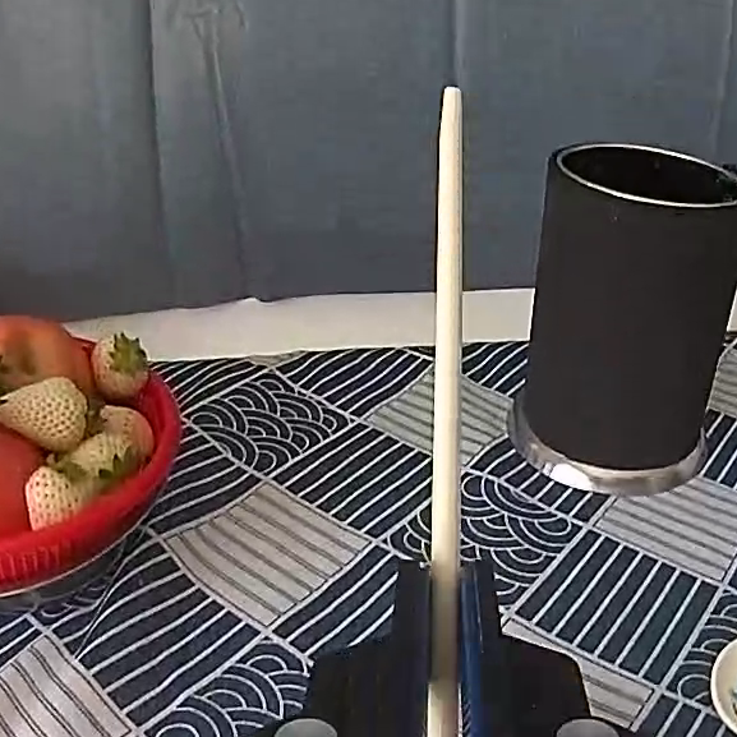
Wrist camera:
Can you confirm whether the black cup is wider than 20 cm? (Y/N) N
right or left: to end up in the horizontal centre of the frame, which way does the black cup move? left
